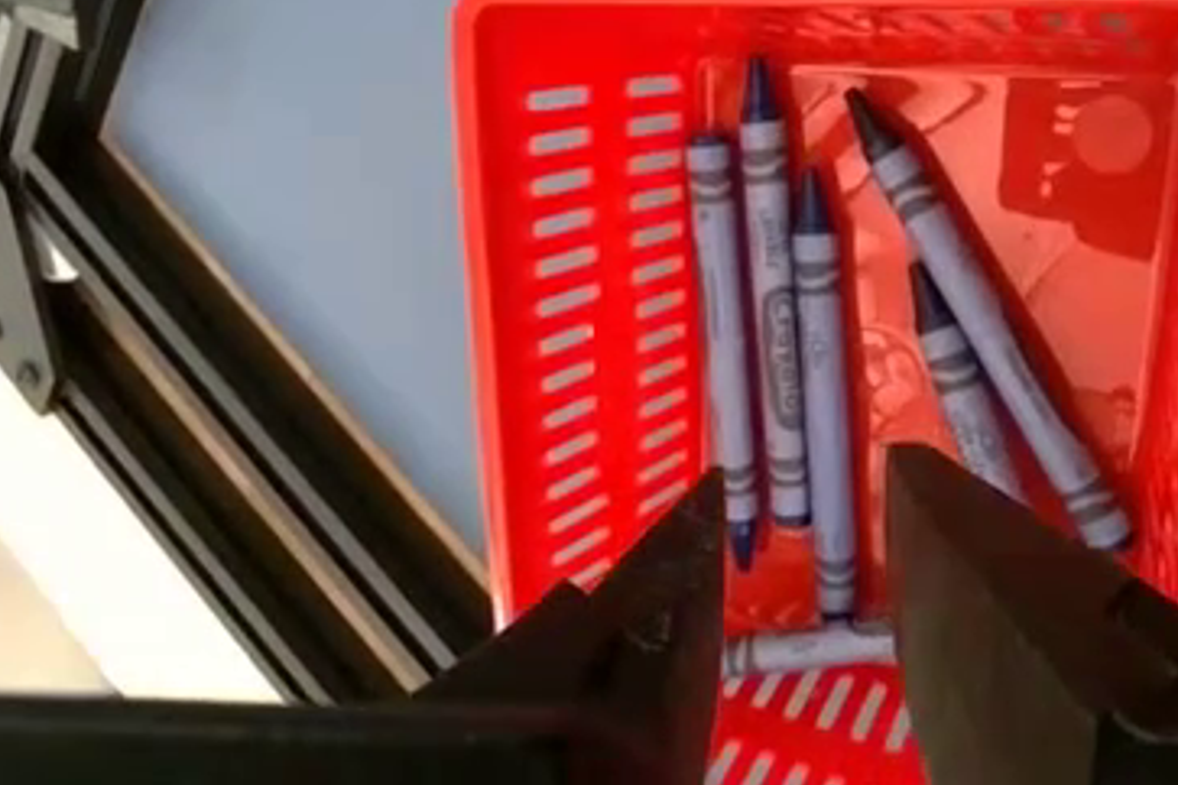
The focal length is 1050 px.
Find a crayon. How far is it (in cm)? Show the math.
Position in the image: (907, 186)
Opposite edges: (853, 93), (1116, 548)
Size in the image = sqrt((1116 - 853)**2 + (548 - 93)**2) = 526 px
Real size ~ 9.1 cm
Distance = focal length * real size / size in the image = 1050 * 9.1 / 526 = 18.2 cm
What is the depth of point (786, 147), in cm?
19.5
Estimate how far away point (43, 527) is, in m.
0.371
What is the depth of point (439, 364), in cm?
26.1
